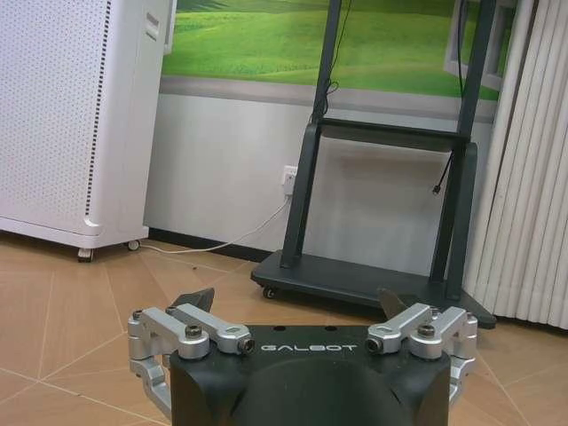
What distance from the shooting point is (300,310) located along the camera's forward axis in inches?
39.98

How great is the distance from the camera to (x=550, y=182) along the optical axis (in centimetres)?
110.2

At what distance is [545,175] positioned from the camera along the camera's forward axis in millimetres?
1107

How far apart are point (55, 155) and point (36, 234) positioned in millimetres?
272

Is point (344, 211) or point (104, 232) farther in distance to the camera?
point (344, 211)

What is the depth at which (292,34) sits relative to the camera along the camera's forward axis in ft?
4.664

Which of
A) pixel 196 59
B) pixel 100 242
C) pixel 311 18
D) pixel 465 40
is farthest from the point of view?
pixel 196 59

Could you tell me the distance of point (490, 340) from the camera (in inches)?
39.26

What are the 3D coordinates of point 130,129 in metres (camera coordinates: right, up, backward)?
(-0.511, 0.297, -1.199)

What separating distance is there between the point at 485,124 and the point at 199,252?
49.06 inches

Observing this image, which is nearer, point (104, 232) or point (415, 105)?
point (104, 232)

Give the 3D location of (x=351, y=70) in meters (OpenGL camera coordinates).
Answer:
(0.293, 0.574, -1.373)

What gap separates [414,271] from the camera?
4.465 ft

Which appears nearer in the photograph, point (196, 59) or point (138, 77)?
point (138, 77)

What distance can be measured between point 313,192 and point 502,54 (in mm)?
849

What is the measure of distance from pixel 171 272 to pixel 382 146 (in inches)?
36.20

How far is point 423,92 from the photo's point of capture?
51.66 inches

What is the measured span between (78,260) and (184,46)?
1.018 metres

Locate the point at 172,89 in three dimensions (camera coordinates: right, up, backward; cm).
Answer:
(-47.9, 57.0, -156.8)

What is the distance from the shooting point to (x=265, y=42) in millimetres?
1450

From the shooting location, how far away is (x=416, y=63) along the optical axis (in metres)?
1.312

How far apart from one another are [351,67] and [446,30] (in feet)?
1.192

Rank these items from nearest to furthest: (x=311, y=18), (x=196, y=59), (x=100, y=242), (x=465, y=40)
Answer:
(x=100, y=242) < (x=465, y=40) < (x=311, y=18) < (x=196, y=59)
